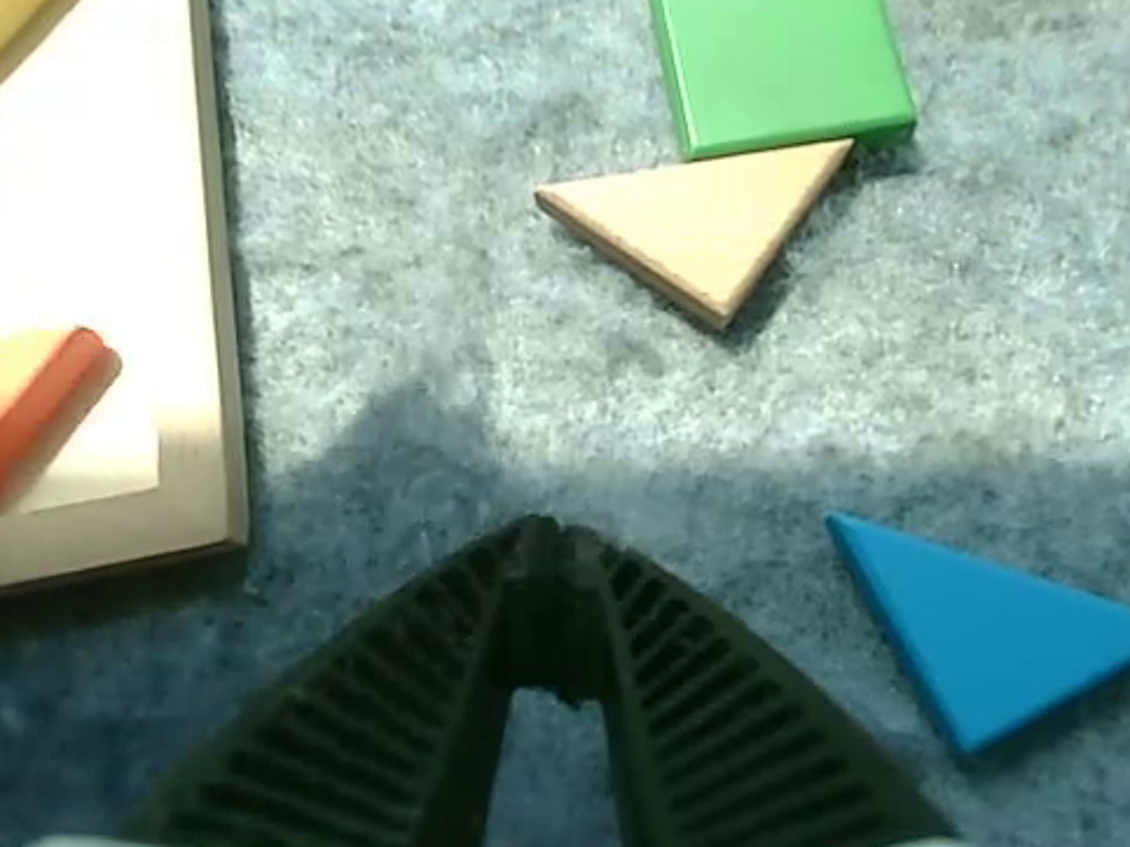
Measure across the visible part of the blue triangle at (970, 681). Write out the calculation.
Actual span ≈ 2.5 cm
Opposite edges: (949, 747), (1008, 566)
Span in the image = sqrt((1008 - 949)^2 + (747 - 566)^2) = 190 px
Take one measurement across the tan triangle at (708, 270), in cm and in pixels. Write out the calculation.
Actual span ≈ 2.6 cm
Opposite edges: (692, 161), (718, 330)
Span in the image = sqrt((718 - 692)^2 + (330 - 161)^2) = 171 px
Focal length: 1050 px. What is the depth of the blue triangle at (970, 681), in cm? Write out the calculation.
Distance from the camera = focal length * actual span / span in the image = 1050 * 2.5 / 190 = 13.8 cm
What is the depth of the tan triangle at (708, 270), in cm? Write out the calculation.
Distance from the camera = focal length * actual span / span in the image = 1050 * 2.6 / 171 = 16.0 cm
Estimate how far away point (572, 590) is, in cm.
11.6
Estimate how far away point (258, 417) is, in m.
0.158
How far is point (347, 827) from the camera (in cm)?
8.1
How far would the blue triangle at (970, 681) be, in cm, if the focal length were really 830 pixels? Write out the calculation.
Distance from the camera = focal length * actual span / span in the image = 830 * 2.5 / 190 = 10.9 cm
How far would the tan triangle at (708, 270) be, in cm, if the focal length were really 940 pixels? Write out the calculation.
Distance from the camera = focal length * actual span / span in the image = 940 * 2.6 / 171 = 14.3 cm
